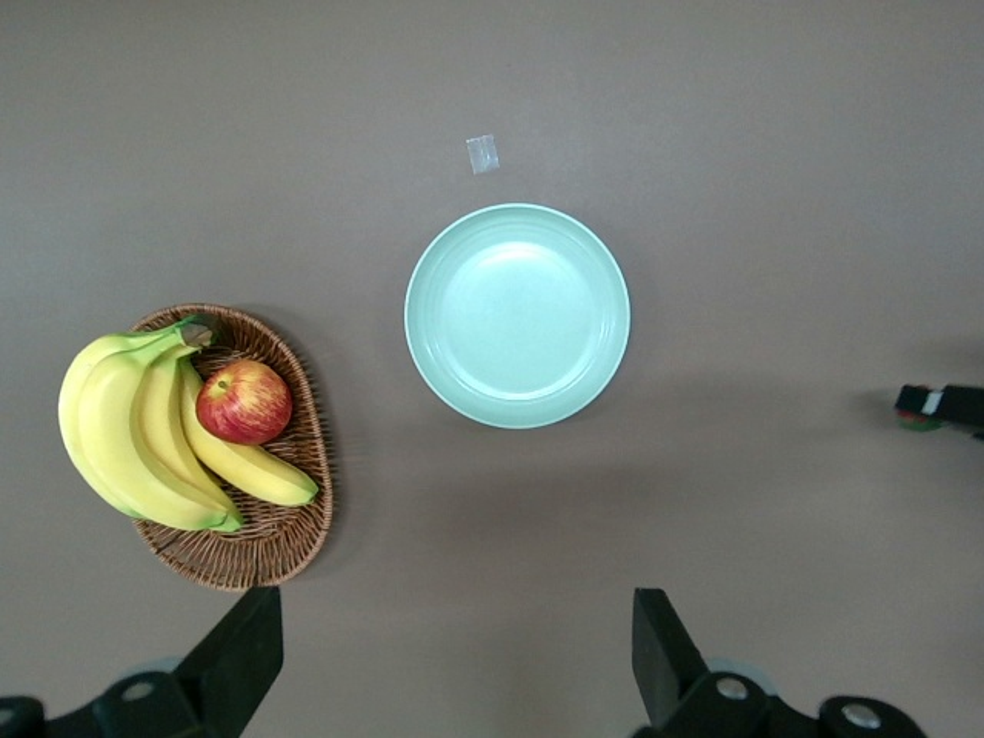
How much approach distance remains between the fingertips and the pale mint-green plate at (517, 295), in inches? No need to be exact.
The along-axis distance from the fingertips to the pale mint-green plate at (517, 295) works out to 15 in.
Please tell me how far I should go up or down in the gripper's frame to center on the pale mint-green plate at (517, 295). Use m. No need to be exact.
In the gripper frame, the vertical correction needed to align with the pale mint-green plate at (517, 295) is 0.10 m up.
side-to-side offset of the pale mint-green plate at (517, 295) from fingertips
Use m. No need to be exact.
Measured sideways from the fingers, the position of the pale mint-green plate at (517, 295) is 0.03 m to the right.
